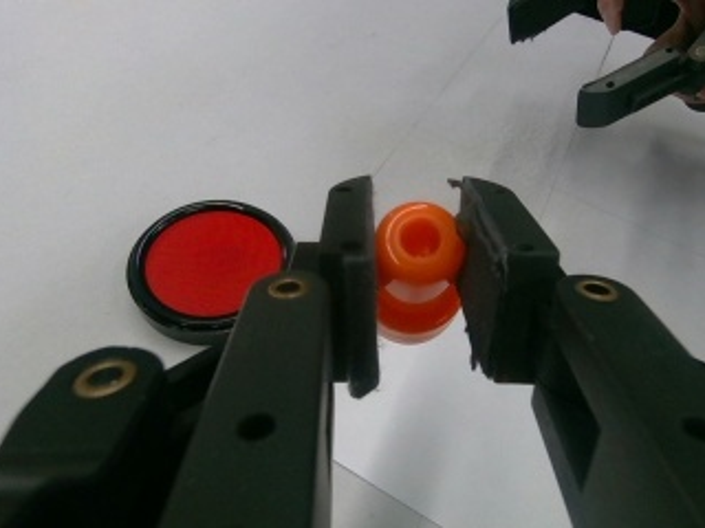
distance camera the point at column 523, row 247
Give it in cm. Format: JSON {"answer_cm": 8.2}
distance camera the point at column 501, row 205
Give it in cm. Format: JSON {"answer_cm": 9.8}
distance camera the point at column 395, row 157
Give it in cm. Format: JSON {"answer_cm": 27.5}
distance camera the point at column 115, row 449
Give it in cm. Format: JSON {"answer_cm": 5.1}
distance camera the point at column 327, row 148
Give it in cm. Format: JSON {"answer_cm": 27.4}
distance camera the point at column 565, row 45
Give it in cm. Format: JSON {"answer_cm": 38.1}
